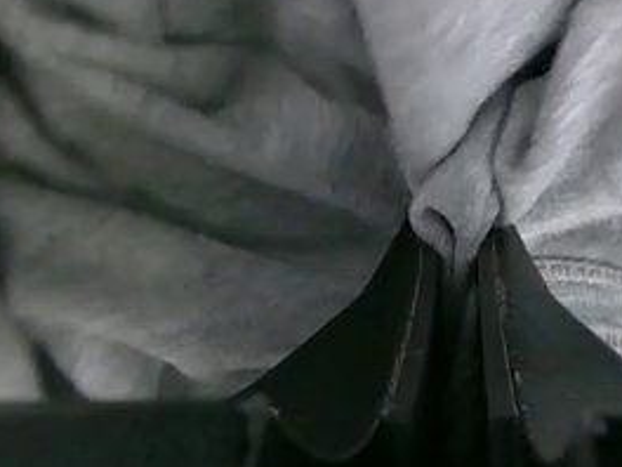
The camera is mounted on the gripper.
Measured from the camera, the spot at [359, 17] is 5.2 inches away.
The vector from the spot at [359, 17] to the spot at [396, 126] has a length of 0.7 inches.
Seen from the camera, the spot at [500, 312] lies at a depth of 4.0 inches.
Measured from the camera, the spot at [90, 206] is 6.1 inches away.
The spot at [396, 126] sits 5.1 inches from the camera.
Depth-wise, of the spot at [427, 310] and the spot at [67, 128], the nearer is the spot at [427, 310].
Measured from the camera, the spot at [187, 137] is 5.6 inches away.
A straight line from the spot at [427, 310] to the spot at [67, 128] would be 2.8 inches long.
